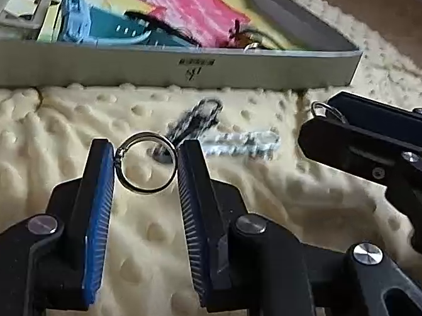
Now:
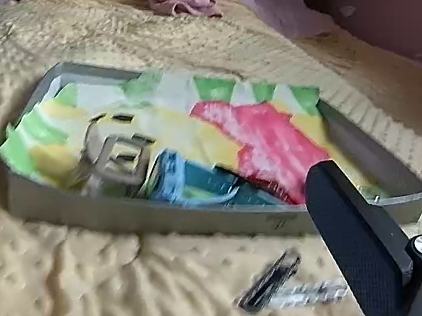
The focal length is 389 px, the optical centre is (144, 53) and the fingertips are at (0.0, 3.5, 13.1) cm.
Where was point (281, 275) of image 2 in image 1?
[200, 122]
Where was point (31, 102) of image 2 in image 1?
out of view
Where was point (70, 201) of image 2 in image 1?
out of view
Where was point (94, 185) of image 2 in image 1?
out of view
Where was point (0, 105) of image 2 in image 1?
out of view
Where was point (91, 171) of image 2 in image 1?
out of view
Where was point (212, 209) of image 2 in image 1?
[121, 48]
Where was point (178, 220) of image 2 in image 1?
[81, 72]
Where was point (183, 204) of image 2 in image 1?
[90, 44]
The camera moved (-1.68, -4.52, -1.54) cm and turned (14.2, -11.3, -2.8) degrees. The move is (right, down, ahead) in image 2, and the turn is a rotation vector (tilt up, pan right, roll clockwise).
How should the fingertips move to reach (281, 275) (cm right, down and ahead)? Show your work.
In image 1: (200, 122)
Lens distortion: too large to triangulate
Depth by eye ≈ 19.3 cm
Right of the camera ≈ 8.1 cm
Down from the camera ≈ 13.2 cm
From the fingertips = (right, down, depth) - fingertips = (8.1, 13.2, 19.3) - (0.0, 3.5, 13.1) = (8.1, 9.7, 6.2) cm
Is that point where the fingertips would close? no
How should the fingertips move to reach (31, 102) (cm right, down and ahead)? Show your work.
In image 1: out of view, so can't triangulate
Depth by eye ≈ 33.9 cm
Right of the camera ≈ -10.2 cm
Down from the camera ≈ 4.4 cm
From the fingertips = (right, down, depth) - fingertips = (-10.2, 4.4, 33.9) - (0.0, 3.5, 13.1) = (-10.2, 0.9, 20.8) cm
Is that point where the fingertips would close? no
